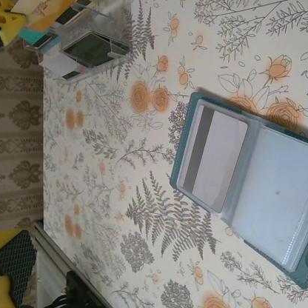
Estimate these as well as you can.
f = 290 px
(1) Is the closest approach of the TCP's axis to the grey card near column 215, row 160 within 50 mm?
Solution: no
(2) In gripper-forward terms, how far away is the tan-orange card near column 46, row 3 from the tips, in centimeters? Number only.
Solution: 27.9
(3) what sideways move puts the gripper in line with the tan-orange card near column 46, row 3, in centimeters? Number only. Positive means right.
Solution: -13.6
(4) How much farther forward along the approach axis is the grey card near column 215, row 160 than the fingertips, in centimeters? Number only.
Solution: 15.5
